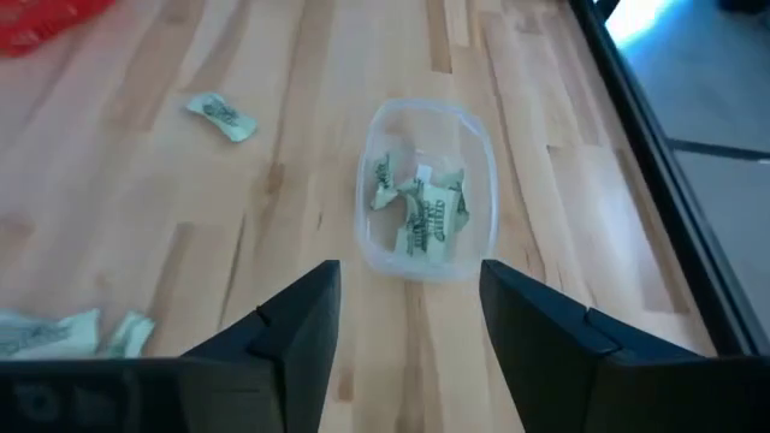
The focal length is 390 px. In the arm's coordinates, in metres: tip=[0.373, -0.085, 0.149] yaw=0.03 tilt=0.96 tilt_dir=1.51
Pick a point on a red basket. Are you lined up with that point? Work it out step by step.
Red basket: pixel (19, 23)
Where the gripper would land if lowered straight down: (367, 389)
Offset right in the picture ~ -0.294 m
Offset up in the picture ~ 0.262 m
Picture right, in the arm's axes = (cos(yaw), sin(yaw)) = (cos(0.03), sin(0.03)) = (1.000, 0.030)
Picture up, in the arm's axes = (-sin(yaw), cos(yaw)) = (-0.030, 1.000)
Move = offset right * picture right + offset up * picture up = -0.294 * (1.000, 0.030) + 0.262 * (-0.030, 1.000) = (-0.302, 0.253) m
Goal = tip + move = (0.373, -0.085) + (-0.302, 0.253) = (0.071, 0.168) m
Length of the move = sqrt((-0.302)**2 + 0.253**2) = 0.394 m
Lined up (within 0.02 m)? 0.394 >= 0.02, so no
